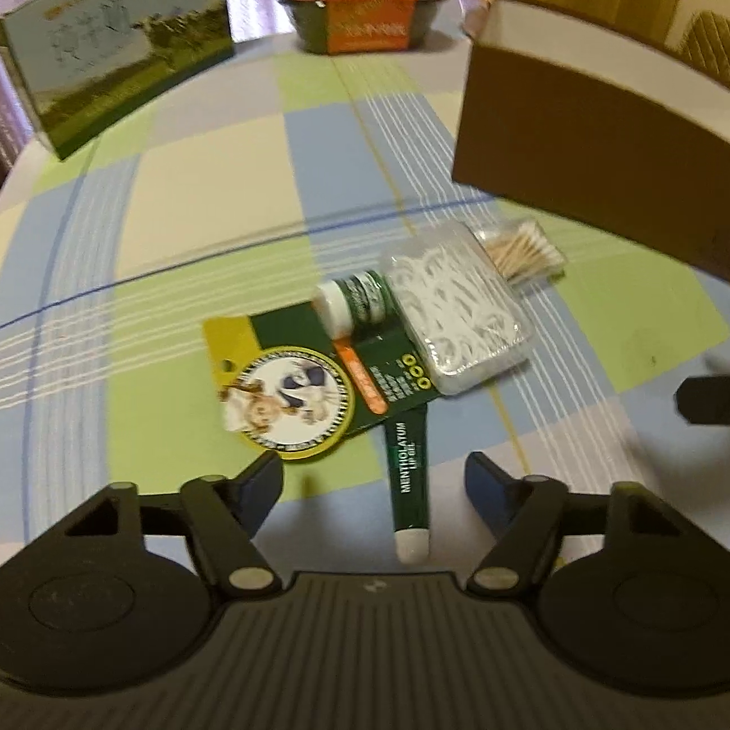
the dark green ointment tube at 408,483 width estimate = 1.8 centimeters
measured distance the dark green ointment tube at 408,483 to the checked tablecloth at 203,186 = 27.6 centimeters
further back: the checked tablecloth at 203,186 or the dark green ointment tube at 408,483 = the checked tablecloth
